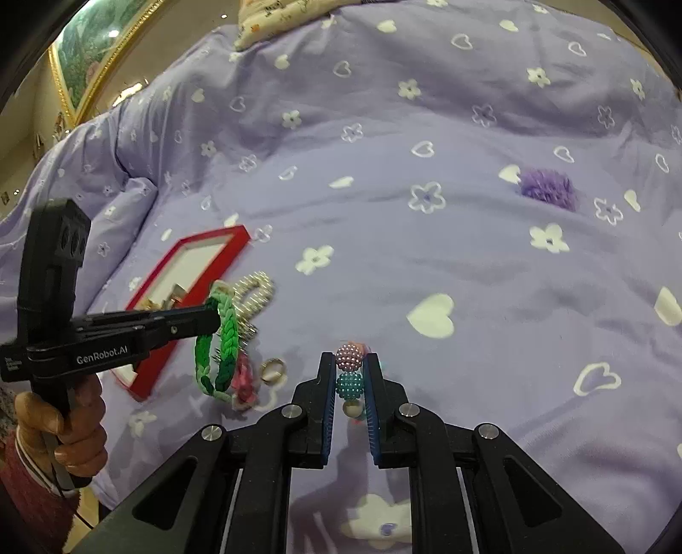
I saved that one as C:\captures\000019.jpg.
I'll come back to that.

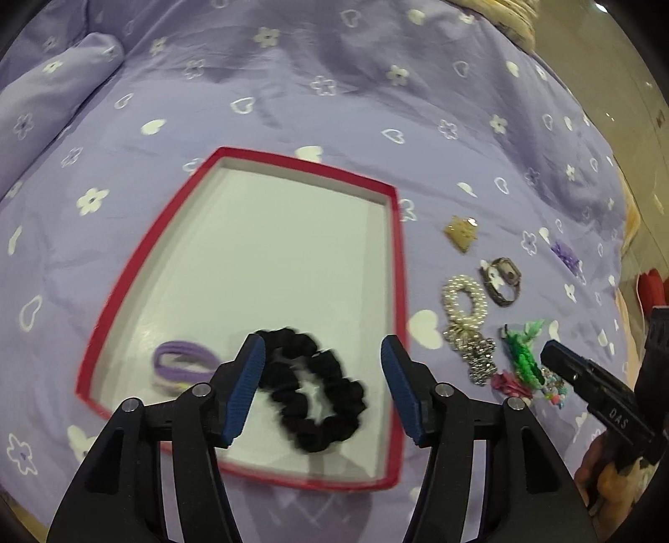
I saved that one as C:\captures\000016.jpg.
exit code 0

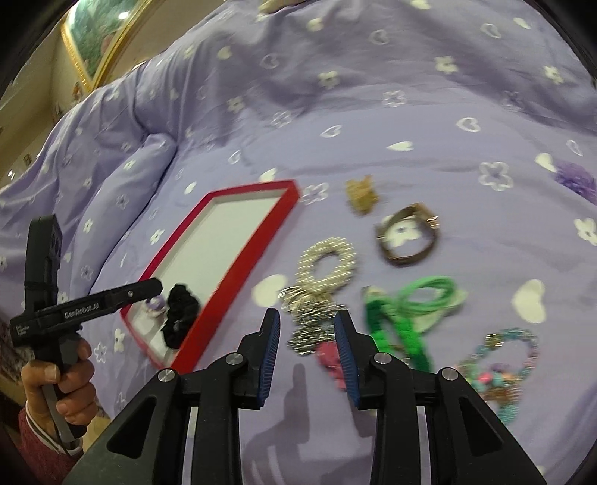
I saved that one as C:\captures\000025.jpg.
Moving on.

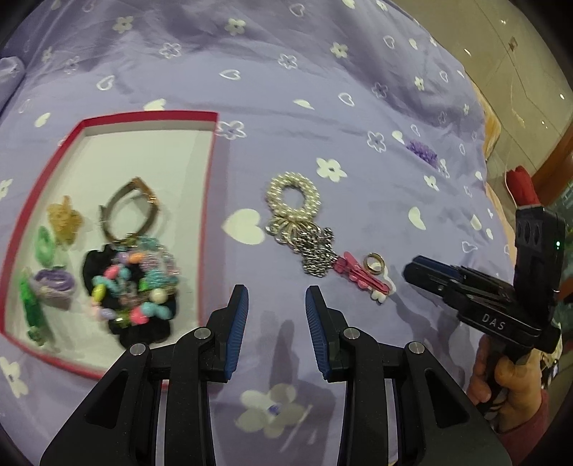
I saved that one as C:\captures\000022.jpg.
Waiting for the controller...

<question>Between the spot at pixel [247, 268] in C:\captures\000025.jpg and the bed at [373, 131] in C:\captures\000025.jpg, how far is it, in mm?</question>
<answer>291 mm</answer>
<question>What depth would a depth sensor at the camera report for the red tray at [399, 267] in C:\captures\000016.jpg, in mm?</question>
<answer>213 mm</answer>
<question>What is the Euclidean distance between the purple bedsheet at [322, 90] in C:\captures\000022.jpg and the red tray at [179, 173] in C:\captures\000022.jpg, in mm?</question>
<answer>346 mm</answer>
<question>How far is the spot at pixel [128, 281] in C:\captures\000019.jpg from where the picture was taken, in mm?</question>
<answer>481 mm</answer>
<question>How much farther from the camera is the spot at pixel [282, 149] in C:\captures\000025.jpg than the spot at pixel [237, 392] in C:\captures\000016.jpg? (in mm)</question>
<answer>338 mm</answer>
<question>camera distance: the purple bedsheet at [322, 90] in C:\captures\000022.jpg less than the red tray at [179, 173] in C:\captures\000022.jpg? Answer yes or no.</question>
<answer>no</answer>
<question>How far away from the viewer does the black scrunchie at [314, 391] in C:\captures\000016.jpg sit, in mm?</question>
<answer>161 mm</answer>
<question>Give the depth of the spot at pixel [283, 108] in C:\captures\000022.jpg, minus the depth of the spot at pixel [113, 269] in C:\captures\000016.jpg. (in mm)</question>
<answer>135 mm</answer>
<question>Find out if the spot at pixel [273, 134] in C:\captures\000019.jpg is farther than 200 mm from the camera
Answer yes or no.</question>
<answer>yes</answer>
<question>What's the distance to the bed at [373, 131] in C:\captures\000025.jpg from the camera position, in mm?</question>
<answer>324 mm</answer>
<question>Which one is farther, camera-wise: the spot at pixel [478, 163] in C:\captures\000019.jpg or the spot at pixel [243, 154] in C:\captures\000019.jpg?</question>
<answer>the spot at pixel [243, 154] in C:\captures\000019.jpg</answer>
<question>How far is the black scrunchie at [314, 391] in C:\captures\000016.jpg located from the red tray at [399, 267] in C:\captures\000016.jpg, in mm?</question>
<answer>122 mm</answer>
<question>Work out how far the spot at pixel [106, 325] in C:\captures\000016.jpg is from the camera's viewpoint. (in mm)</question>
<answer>133 mm</answer>
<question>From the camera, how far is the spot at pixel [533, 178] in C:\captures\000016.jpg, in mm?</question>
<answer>411 mm</answer>
